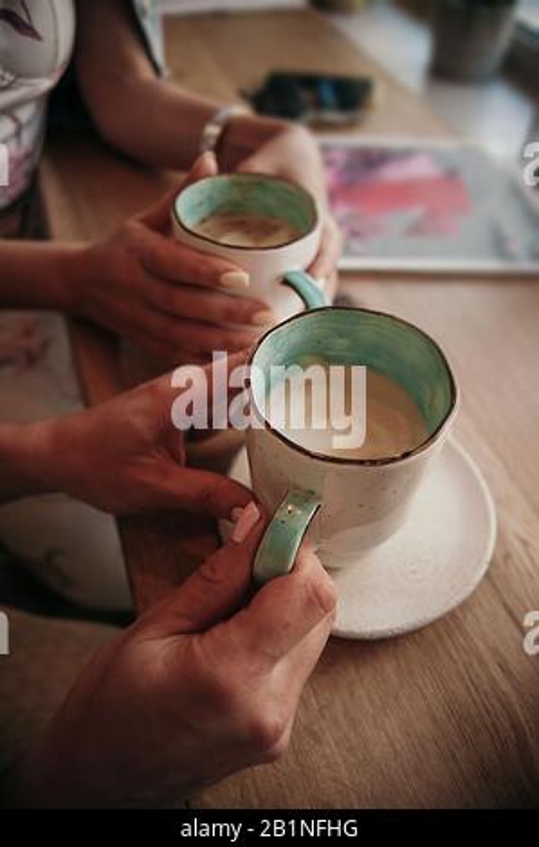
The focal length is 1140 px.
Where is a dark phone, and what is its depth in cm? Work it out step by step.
Position in the image: (314, 96)
Endpoints: (251, 96), (372, 98)
Apparent span = √((372 − 251)² + (98 − 96)²) = 121 px
Physical span ≈ 10.5 cm
Distance from the camera = focal length × physical span ÷ apparent span = 1140 × 10.5 ÷ 121 = 98.9 cm
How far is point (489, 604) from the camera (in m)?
0.559
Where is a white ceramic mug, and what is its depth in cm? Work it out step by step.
Position in the image: (334, 480)
Endpoints: (287, 570), (381, 314)
Apparent span = √((381 − 287)² + (570 − 314)²) = 273 px
Physical span ≈ 12.2 cm
Distance from the camera = focal length × physical span ÷ apparent span = 1140 × 12.2 ÷ 273 = 50.9 cm
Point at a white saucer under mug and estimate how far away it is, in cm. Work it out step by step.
Position in the image: (417, 552)
Endpoints: (334, 628), (489, 494)
Apparent span = √((489 − 334)² + (628 − 494)²) = 205 px
Physical span ≈ 10.0 cm
Distance from the camera = focal length × physical span ÷ apparent span = 1140 × 10.0 ÷ 205 = 55.6 cm
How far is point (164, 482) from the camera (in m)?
0.571
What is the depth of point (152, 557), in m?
0.568
